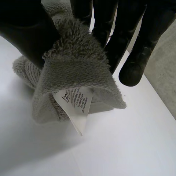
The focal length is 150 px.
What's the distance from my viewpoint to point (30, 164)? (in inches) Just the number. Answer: 10.1
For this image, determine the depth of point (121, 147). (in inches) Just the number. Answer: 14.8
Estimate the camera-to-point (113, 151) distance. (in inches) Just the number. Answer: 14.1
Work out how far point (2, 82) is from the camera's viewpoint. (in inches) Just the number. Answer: 11.8
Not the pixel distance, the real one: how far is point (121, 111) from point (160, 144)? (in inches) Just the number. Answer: 6.7
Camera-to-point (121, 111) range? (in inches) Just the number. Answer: 17.2
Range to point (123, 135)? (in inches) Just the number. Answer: 15.7
